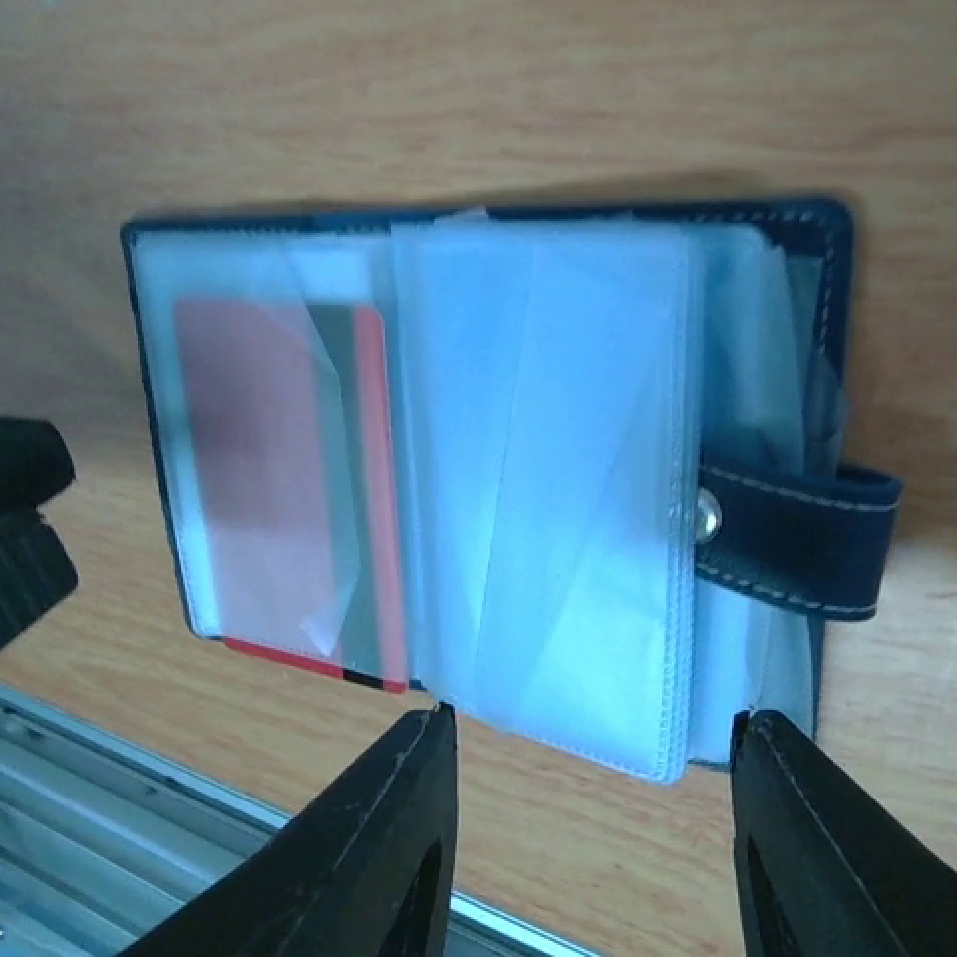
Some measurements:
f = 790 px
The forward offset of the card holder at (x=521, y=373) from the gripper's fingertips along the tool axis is 5.3 cm.
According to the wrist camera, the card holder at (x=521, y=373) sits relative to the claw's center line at 3.0 cm up.
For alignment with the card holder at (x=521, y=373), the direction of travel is left.
